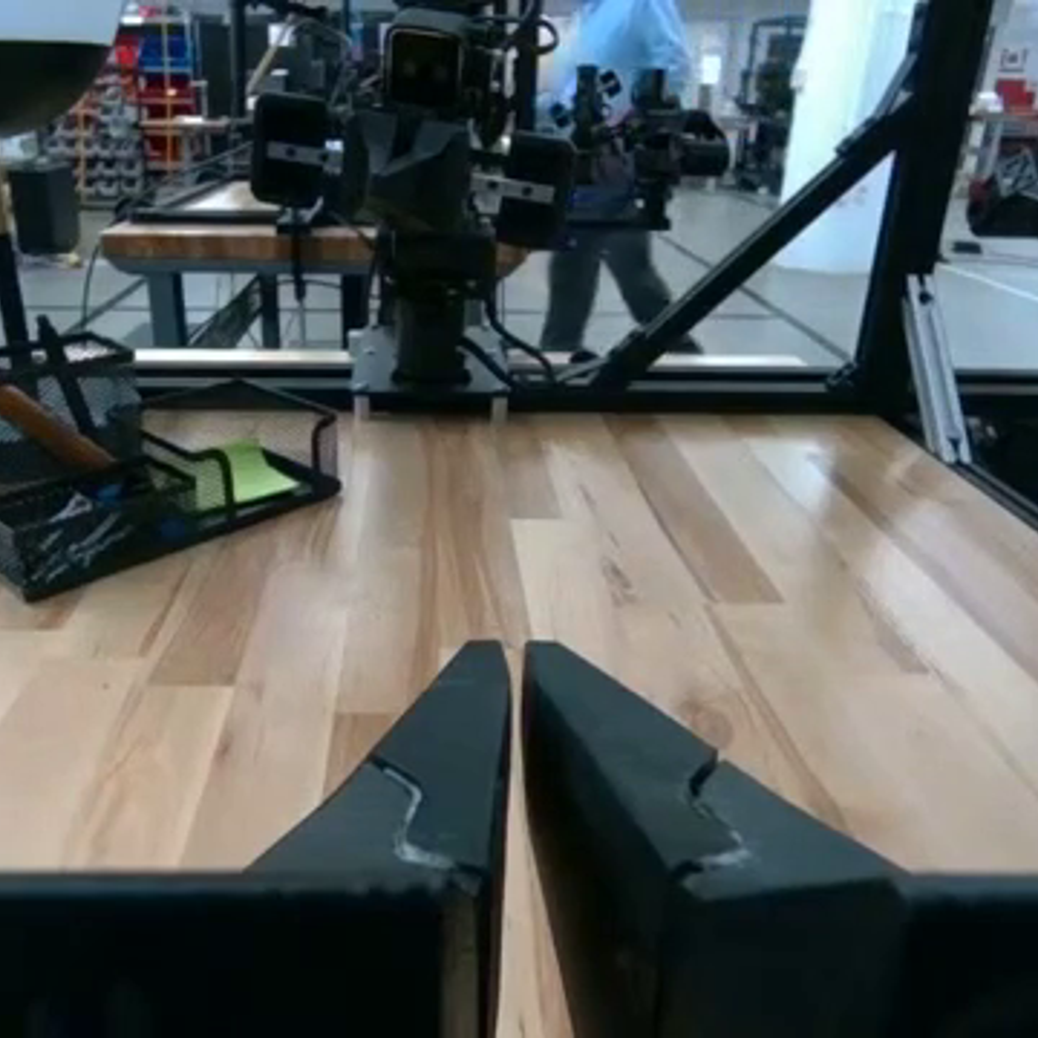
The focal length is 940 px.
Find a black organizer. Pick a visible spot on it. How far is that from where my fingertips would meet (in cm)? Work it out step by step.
Where the fingertips would meet: pixel (530, 689), depth ≈ 11.0 cm
Black organizer: pixel (145, 506), depth ≈ 51.4 cm
Forward = object depth - fingertip depth = 51.4 - 11.0 = 40.4 cm
Right of the fingertips ≈ -17.4 cm
Down from the fingertips ≈ -3.0 cm
Distance = √(forward² + right² + down²) = √(40.4² + (-17.4)² + (-3.0)²) = 44.1 cm
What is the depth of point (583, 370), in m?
0.77
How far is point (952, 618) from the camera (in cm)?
46.7
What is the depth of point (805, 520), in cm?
57.3
